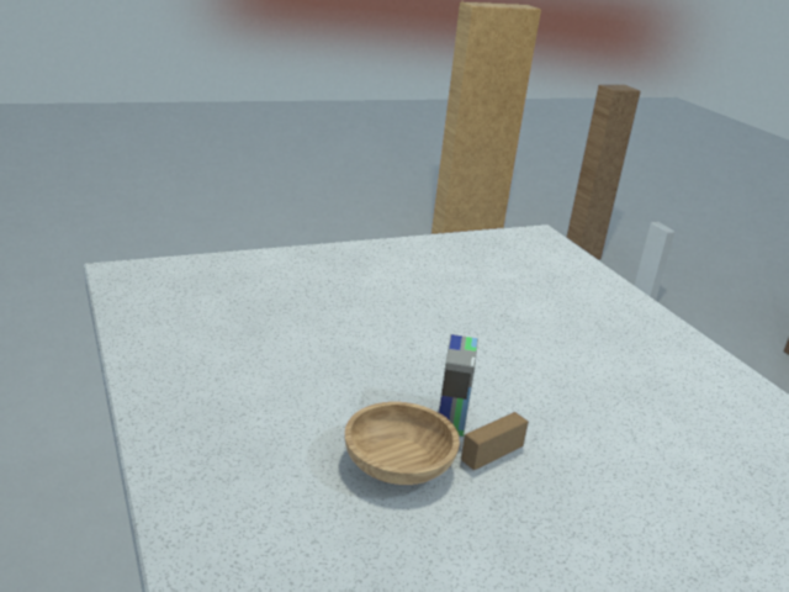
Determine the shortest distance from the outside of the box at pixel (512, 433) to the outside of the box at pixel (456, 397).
~0.8 inches
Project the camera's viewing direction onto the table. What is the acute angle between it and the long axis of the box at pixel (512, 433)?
~48 degrees
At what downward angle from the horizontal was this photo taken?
~27 degrees
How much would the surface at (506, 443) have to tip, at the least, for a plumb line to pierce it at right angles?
~90 degrees
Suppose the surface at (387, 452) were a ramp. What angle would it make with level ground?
~0 degrees
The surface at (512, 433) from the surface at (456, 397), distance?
~2.0 inches
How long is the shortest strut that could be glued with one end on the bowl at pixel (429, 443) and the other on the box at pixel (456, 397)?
~0.3 inches
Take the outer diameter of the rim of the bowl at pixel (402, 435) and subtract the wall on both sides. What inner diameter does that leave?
~3.1 inches
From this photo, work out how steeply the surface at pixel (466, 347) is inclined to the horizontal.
~0 degrees
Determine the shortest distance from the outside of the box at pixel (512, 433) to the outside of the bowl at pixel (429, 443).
~0.2 inches
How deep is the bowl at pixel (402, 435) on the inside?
~0.9 inches
